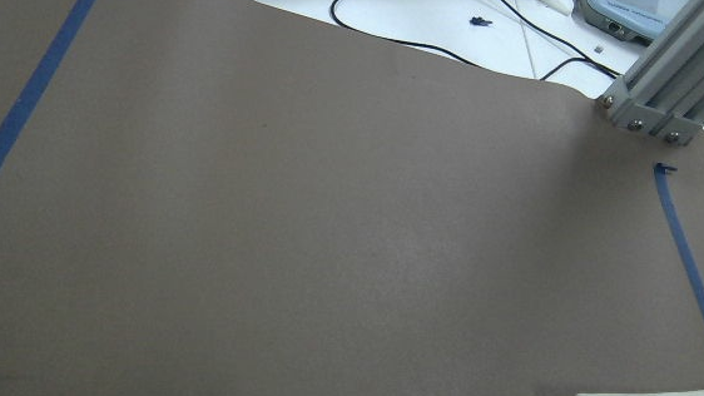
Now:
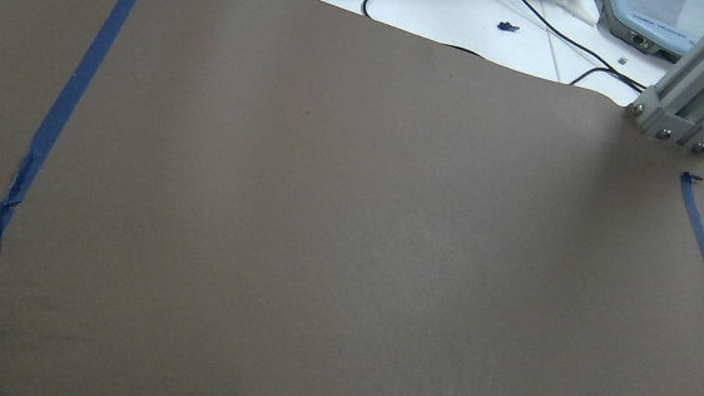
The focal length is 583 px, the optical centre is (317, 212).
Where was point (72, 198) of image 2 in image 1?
[14, 230]
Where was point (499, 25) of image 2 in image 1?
[471, 20]
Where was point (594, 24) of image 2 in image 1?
[569, 14]
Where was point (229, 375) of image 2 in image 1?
out of view
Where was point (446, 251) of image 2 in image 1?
[410, 260]
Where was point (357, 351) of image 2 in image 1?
[317, 372]
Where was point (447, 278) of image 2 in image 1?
[411, 289]
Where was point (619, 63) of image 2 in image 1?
[595, 52]
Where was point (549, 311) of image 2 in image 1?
[518, 316]
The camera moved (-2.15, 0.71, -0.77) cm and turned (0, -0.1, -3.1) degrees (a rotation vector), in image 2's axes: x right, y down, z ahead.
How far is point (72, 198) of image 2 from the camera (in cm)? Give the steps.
In image 1: (14, 230)
Lens distortion: small
Without the rotation = (14, 230) rotated by (0, 0.1, 3.1) degrees = (15, 214)
Disparity in x = 15 - 72 = -57 px
Pixels from centre = 15 - 317 = -302 px
Depth = (focal length · move right - pixels from centre · move ahead) / disparity = (583 · (-2.15) - (-302) · (-0.77)) / (-57) = (-1253.45 - 232.54) / (-57) = -1485.99 / (-57) = 26.1 cm
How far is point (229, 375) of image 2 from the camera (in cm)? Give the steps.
In image 1: out of view, so can't triangulate
Estimated depth ≈ 23.7 cm
